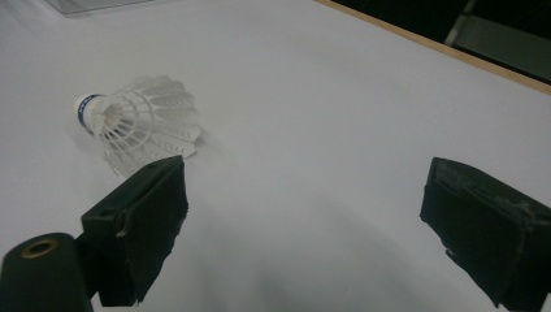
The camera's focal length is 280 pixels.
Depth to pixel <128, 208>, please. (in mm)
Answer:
Looks like 62 millimetres.
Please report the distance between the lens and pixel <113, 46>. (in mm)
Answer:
Approximately 280 millimetres.
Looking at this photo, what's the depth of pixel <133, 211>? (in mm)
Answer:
62 millimetres, roughly.
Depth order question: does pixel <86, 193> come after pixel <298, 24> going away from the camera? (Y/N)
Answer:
N.
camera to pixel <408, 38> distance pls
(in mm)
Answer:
391 millimetres or so.
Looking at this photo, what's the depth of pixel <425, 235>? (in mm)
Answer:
Looks like 169 millimetres.
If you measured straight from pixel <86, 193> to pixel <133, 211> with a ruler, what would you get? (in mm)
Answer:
About 127 millimetres apart.
